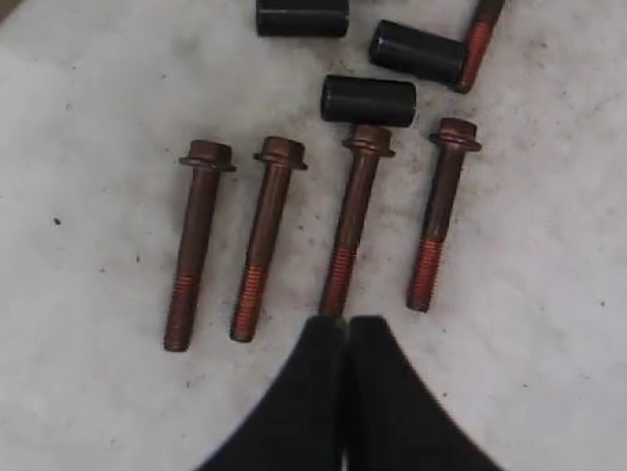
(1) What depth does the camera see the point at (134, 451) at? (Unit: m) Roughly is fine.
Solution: 0.24 m
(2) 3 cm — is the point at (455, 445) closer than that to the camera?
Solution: no
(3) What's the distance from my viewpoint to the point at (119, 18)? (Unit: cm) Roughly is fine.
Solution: 24 cm
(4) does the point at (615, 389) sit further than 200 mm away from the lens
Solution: yes
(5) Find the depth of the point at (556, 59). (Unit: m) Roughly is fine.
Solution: 0.26 m
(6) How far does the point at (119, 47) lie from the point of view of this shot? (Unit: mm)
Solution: 237 mm
